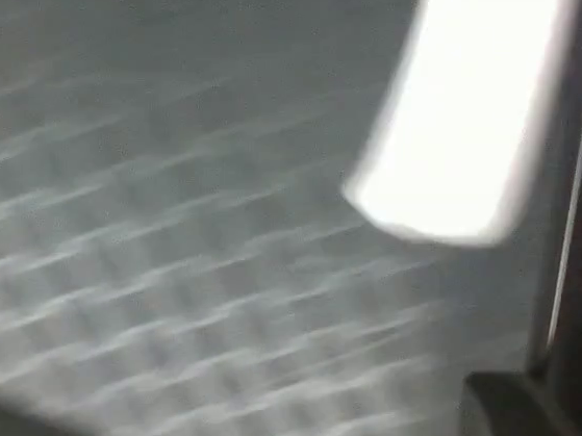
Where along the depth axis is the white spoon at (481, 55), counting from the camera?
I'd estimate 14 centimeters.
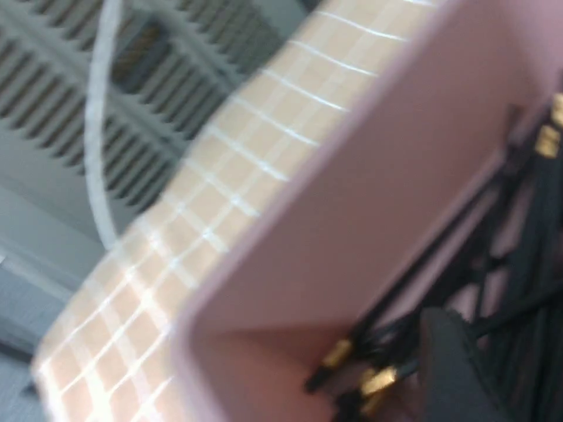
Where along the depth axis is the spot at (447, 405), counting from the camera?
I'd estimate 8 centimeters.
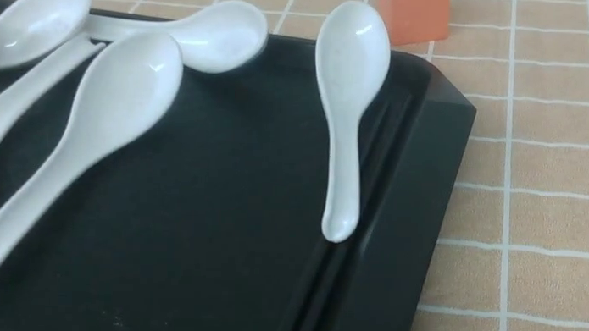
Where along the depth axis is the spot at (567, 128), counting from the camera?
I'd estimate 39 centimeters.
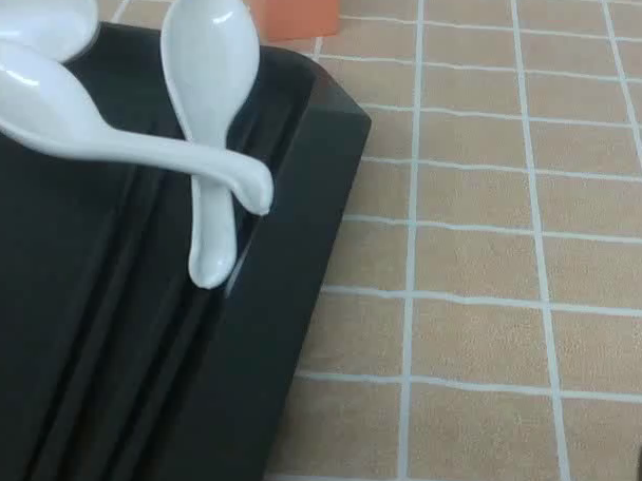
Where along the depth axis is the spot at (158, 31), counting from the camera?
I'd estimate 42 centimeters.
